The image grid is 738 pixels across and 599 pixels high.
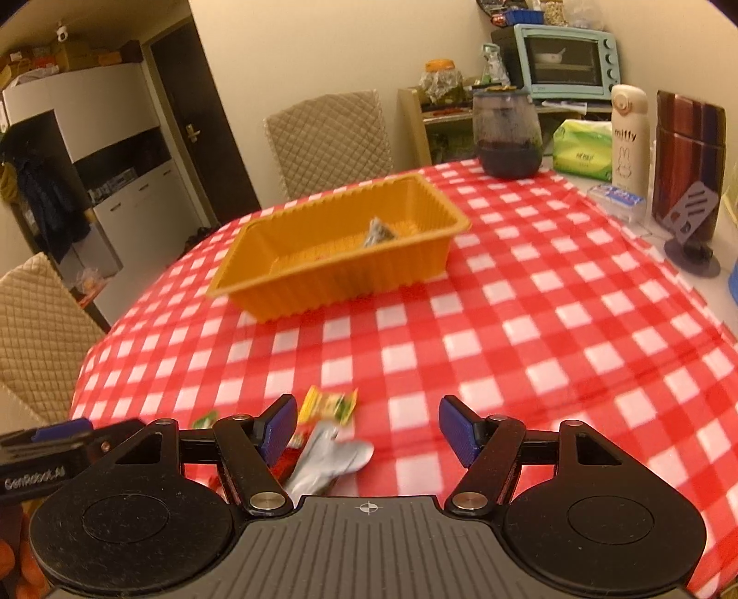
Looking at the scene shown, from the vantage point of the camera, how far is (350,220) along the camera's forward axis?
0.487 metres

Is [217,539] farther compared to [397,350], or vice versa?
[397,350]

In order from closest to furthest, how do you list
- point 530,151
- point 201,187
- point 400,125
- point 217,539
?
point 217,539
point 530,151
point 400,125
point 201,187

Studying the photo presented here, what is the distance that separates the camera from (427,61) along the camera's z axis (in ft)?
3.669

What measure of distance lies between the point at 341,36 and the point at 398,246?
1322mm

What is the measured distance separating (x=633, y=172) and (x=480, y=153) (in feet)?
0.915

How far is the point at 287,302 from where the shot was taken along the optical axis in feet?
1.179

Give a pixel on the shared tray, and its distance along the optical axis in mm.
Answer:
(323, 277), 336 mm

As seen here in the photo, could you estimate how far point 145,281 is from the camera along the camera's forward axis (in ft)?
7.130

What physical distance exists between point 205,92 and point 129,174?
1.019 meters

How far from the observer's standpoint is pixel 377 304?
358 mm

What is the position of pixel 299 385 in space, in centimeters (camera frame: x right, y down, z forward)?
(-6.2, 6.0, 29.7)

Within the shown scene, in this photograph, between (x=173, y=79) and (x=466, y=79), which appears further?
(x=173, y=79)

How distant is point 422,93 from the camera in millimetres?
1121

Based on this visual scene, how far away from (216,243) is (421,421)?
1.928 feet

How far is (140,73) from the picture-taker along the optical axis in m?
1.985

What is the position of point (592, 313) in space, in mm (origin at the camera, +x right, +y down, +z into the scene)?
(206, -4, 271)

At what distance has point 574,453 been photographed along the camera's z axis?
2.64 inches
